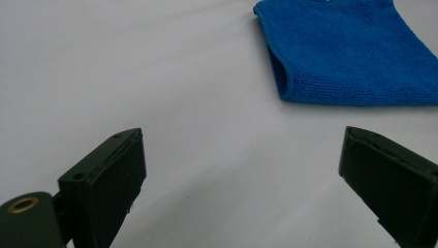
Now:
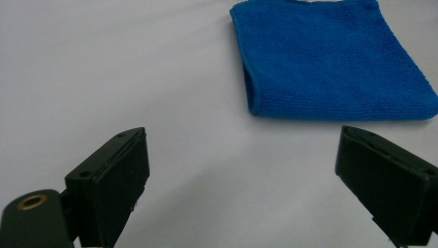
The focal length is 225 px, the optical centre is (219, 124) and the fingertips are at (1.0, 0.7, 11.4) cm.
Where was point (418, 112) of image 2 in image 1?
out of view
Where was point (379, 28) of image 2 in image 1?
[395, 23]
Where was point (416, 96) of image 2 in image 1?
[436, 82]
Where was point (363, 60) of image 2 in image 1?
[382, 51]
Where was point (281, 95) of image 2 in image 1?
[313, 80]
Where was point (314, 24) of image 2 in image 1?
[333, 19]
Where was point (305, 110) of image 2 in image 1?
[334, 94]
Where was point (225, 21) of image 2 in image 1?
[248, 18]
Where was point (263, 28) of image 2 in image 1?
[287, 23]
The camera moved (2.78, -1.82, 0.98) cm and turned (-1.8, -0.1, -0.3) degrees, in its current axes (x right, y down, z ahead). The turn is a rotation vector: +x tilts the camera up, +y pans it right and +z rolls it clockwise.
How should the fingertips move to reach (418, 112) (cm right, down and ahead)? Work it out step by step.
Match in image 1: out of view, so can't triangulate
Depth by eye ≈ 17.4 cm
Right of the camera ≈ 15.6 cm
Down from the camera ≈ -0.9 cm
Offset = (right, down, depth) − fingertips = (15.6, -0.9, 17.4) − (1.0, 0.7, 11.4) = (14.6, -1.6, 6.0) cm
Between the fingers? no
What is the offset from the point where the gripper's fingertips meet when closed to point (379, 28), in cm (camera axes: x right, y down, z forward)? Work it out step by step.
Match in image 1: (395, 23)
Lens distortion: small
With the camera's turn undone = (395, 23) rotated by (1.8, 0.1, 0.3) degrees = (399, 15)
Shift in x = 399 − 379 = 20 px
Pixels from centre = 399 − 219 = 180 px
Depth = (focal length × move right − pixels from centre × move ahead) ÷ shift = (225 × 2.78 − 180 × 0.98) ÷ 20 = (625.5 − 176.4) ÷ 20 = 449.1 ÷ 20 = 22.5 cm
Right of the camera ≈ 16.2 cm
Down from the camera ≈ -9.7 cm
Offset = (right, down, depth) − fingertips = (16.2, -9.7, 22.5) − (1.0, 0.7, 11.4) = (15.2, -10.4, 11.1) cm
Between the fingers? no
